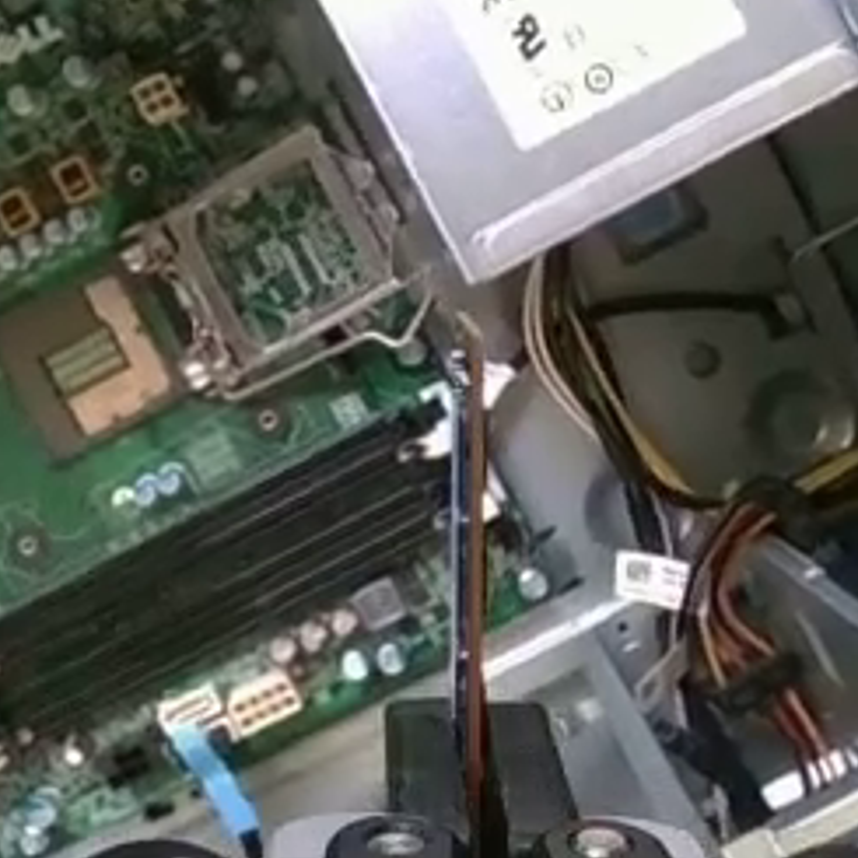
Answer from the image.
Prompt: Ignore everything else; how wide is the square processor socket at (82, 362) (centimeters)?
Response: Close to 4.0 centimeters.

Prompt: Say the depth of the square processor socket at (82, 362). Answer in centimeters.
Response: 37.7 centimeters, roughly.

